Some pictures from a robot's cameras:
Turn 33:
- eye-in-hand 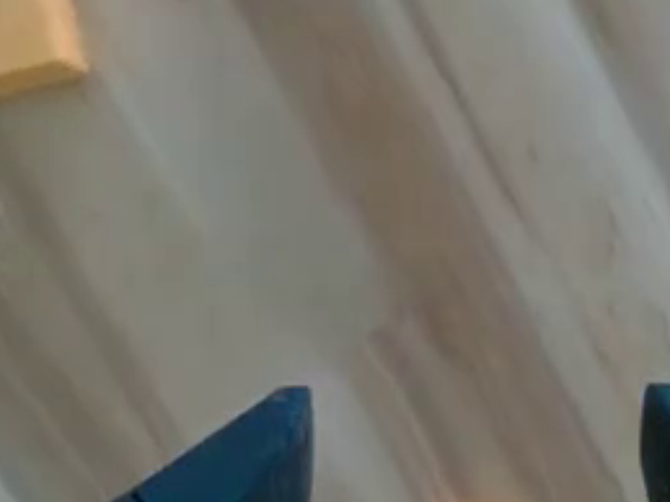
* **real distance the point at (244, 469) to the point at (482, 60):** 205 millimeters
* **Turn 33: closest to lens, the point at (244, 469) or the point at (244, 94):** the point at (244, 469)
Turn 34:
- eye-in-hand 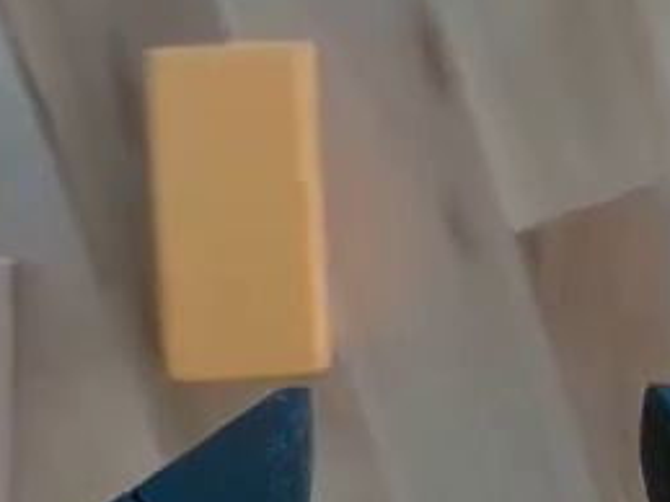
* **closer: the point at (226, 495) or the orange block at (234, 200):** the point at (226, 495)
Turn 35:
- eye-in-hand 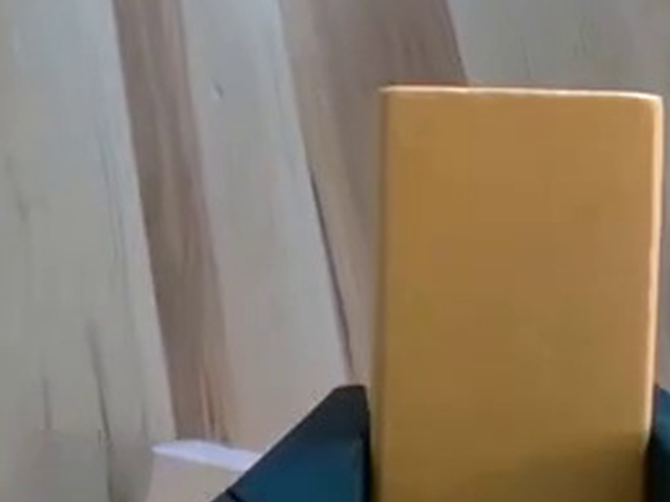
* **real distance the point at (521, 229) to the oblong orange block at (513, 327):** 10 millimeters
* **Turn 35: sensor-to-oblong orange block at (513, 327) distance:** 84 millimeters
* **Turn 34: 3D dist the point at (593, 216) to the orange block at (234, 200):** 83 millimeters
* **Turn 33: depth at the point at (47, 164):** 255 millimeters
